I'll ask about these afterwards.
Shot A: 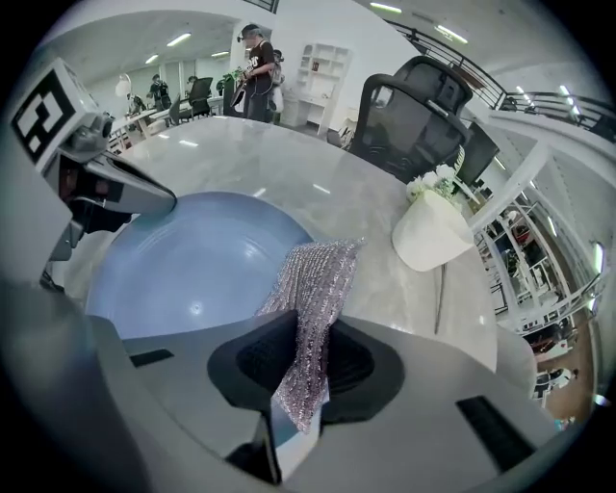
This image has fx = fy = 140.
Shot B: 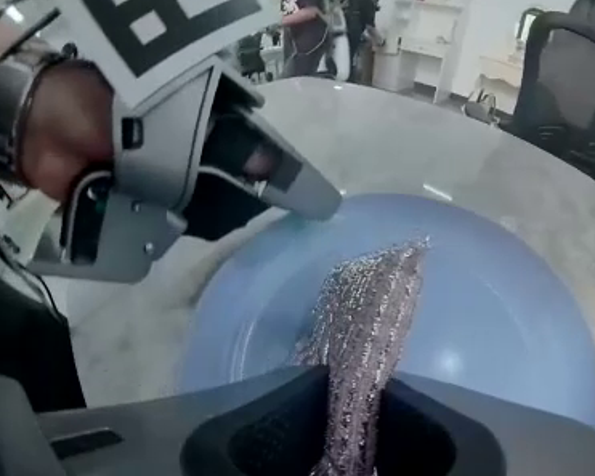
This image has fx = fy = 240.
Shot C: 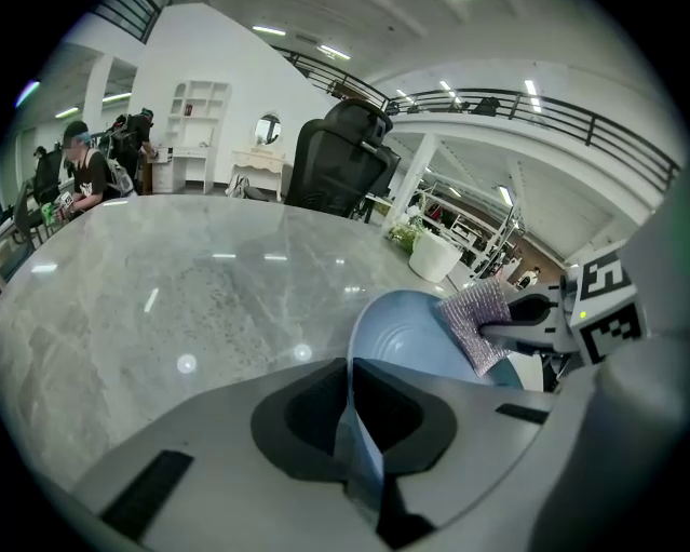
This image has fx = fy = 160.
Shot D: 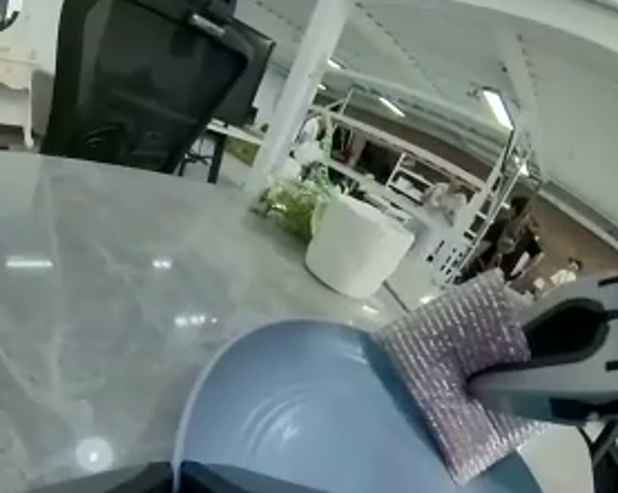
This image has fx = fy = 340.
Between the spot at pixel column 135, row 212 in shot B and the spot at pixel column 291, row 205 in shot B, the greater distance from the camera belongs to the spot at pixel column 291, row 205 in shot B.
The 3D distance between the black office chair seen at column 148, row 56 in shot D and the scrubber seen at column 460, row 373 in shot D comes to 71.8 centimeters.
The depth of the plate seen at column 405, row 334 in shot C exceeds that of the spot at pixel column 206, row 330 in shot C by 6.0 centimeters.
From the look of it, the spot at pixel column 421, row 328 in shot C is 18.5 centimeters from the camera.
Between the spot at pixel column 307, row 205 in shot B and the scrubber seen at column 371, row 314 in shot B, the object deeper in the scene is the spot at pixel column 307, row 205 in shot B.
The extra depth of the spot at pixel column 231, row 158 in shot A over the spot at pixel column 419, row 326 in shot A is 11.8 centimeters.
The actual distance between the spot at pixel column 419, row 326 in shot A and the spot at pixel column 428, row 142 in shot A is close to 71.9 centimeters.
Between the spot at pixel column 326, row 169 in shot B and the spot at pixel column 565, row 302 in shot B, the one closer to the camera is the spot at pixel column 565, row 302 in shot B.
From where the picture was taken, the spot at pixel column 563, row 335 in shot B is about 9.5 centimeters away.
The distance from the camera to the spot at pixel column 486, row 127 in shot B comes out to 37.0 centimeters.
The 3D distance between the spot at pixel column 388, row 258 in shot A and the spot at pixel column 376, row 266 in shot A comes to 2.8 centimeters.
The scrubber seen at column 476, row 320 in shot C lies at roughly 18.1 centimeters from the camera.
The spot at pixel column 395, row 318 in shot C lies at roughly 17.2 centimeters from the camera.
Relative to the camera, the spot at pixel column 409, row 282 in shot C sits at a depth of 30.7 centimeters.
